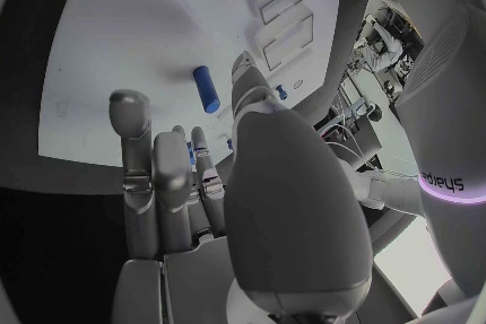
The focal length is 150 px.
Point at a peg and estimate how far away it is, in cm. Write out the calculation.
Pixel: (205, 89)
Edges: (198, 67), (213, 111)
Apparent span = √((213 − 198)² + (111 − 67)²) = 46 px
Actual span ≈ 3.8 cm
Distance = focal length × actual span ÷ apparent span = 150 × 3.8 ÷ 46 = 12.4 cm
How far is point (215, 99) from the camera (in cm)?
12.8
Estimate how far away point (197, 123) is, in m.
0.220
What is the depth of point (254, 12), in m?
0.127
